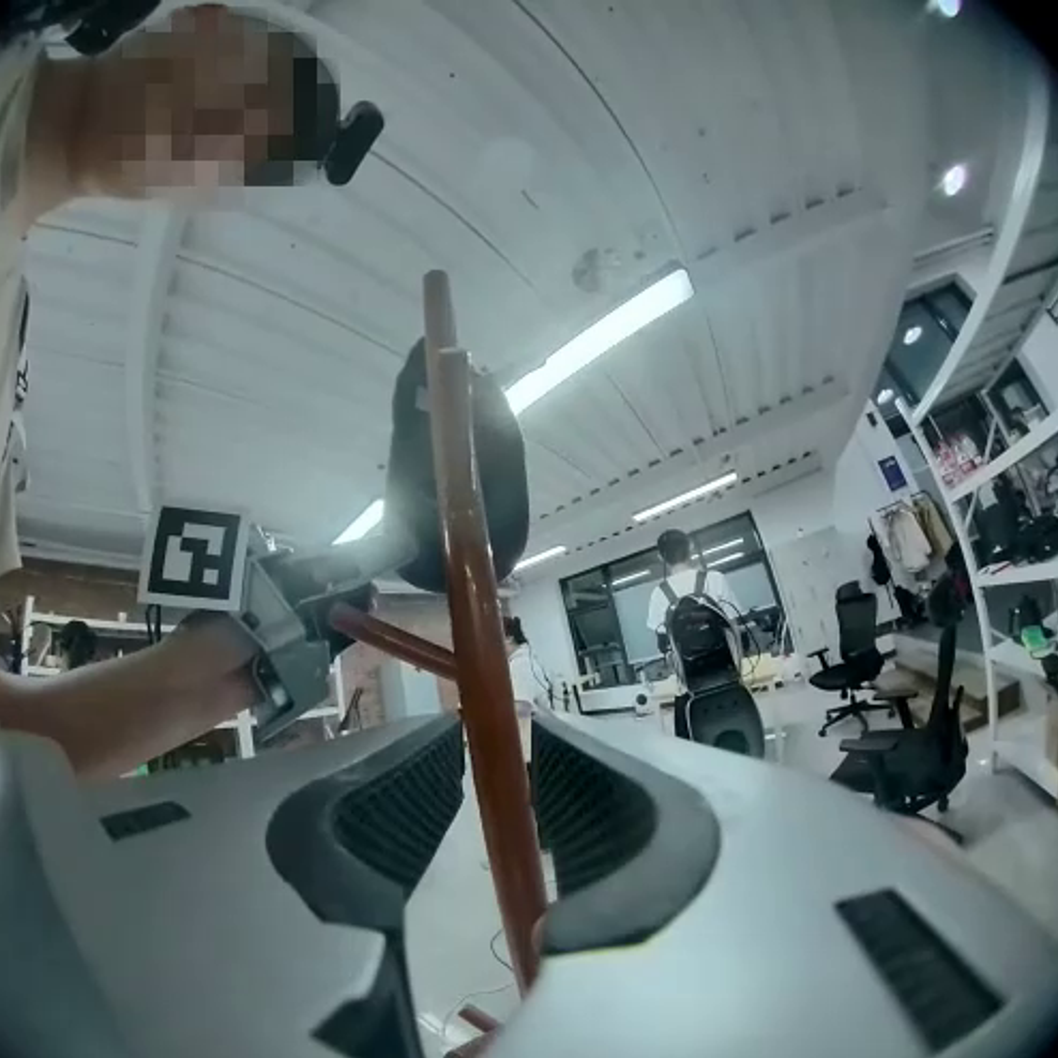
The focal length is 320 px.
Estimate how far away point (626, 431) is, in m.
2.56
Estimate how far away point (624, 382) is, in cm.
201.8
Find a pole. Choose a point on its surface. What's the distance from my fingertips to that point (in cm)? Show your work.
Where the fingertips would meet: pixel (478, 705), depth ~ 10.7 cm
Pole: pixel (472, 645), depth ~ 18.5 cm
Ahead = object depth - fingertip depth = 18.5 - 10.7 = 7.8 cm
Right of the fingertips ~ -0.9 cm
Down from the fingertips ~ 0.1 cm
Distance = sqrt(ahead**2 + right**2 + down**2) = sqrt(7.8**2 + (-0.9)**2 + 0.1**2) = 7.9 cm
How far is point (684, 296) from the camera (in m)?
1.03
